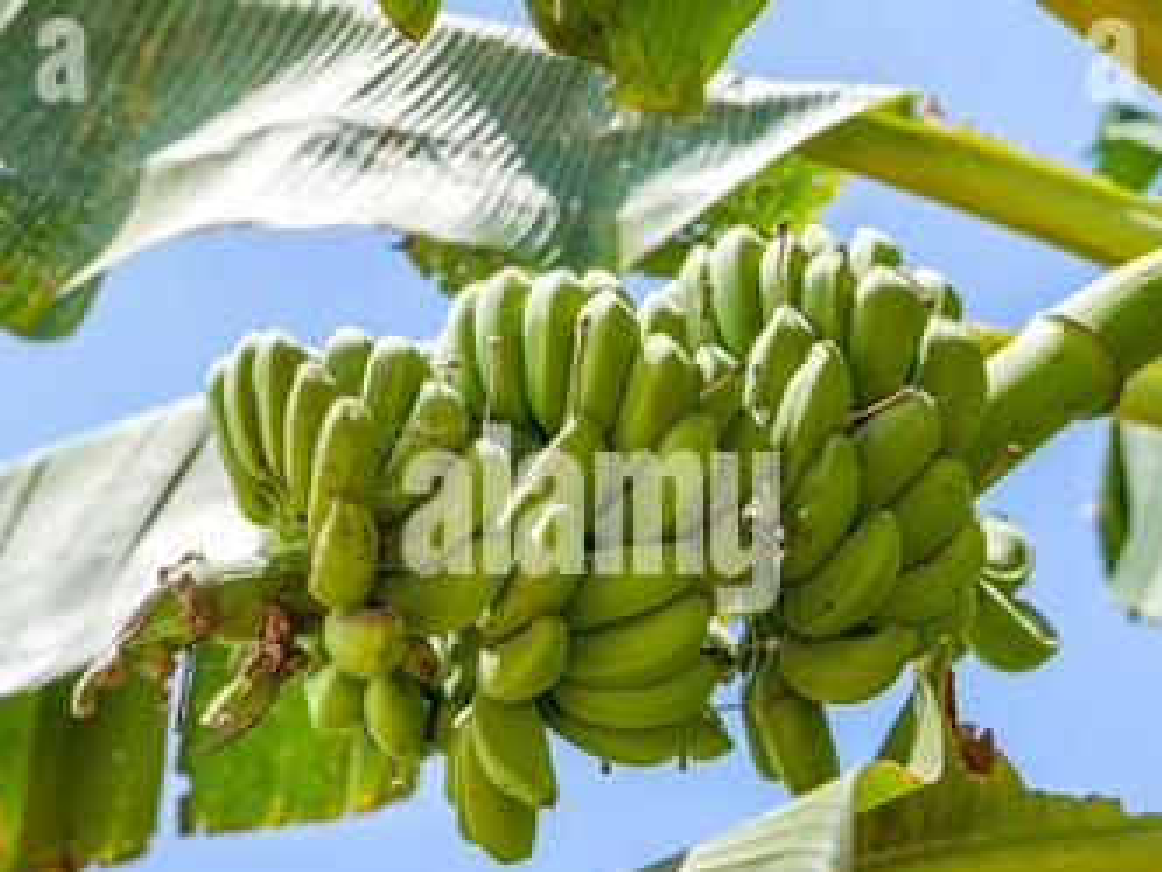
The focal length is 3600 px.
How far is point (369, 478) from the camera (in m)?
1.898
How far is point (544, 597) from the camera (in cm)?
191.0
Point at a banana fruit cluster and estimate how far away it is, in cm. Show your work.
Pixel: (624, 516)
Opposite edges: (232, 628), (960, 467)
Size in the image = sqrt((960 - 232)^2 + (628 - 467)^2) = 746 px
Real size: about 41.1 cm
Distance from the camera = focal length * real size / size in the image = 3600 * 41.1 / 746 = 198.3 cm
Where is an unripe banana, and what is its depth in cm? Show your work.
Pixel: (645, 740)
Opposite edges: (551, 726), (733, 744)
Size in the image = sqrt((733 - 551)^2 + (744 - 726)^2) = 183 px
Real size: about 10.3 cm
Distance from the camera = focal length * real size / size in the image = 3600 * 10.3 / 183 = 202.6 cm
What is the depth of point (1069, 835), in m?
2.020
